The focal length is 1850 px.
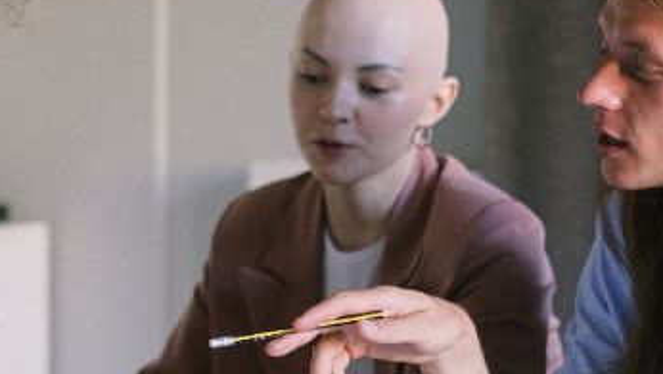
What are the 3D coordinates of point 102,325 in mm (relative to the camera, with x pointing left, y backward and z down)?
(488, -3925, 295)

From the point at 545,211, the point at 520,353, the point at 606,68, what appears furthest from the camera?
the point at 545,211

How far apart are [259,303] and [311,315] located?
24.7 inches

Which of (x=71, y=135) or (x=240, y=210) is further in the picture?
(x=71, y=135)

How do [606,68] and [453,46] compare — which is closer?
[606,68]

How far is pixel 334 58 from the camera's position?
221 centimetres

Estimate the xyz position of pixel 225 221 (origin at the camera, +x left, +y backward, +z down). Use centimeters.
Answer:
(13, -229, 4)

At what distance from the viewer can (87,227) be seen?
3.92 metres

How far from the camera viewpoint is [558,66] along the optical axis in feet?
11.1

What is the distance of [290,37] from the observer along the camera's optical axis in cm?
367

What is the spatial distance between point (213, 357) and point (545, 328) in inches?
15.9

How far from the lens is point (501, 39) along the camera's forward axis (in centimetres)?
341

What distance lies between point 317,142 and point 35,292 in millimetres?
1874

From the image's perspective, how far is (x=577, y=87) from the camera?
3.38 meters

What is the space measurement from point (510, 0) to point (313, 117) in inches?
50.5

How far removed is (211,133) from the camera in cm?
376

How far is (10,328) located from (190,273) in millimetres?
398

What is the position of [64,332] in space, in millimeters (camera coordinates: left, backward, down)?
(578, -3977, 316)

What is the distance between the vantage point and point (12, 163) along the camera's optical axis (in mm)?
4016

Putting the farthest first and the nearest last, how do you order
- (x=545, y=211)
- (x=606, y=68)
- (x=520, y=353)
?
1. (x=545, y=211)
2. (x=520, y=353)
3. (x=606, y=68)

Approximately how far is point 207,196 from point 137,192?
17 centimetres

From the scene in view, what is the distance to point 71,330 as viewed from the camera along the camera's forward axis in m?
3.96
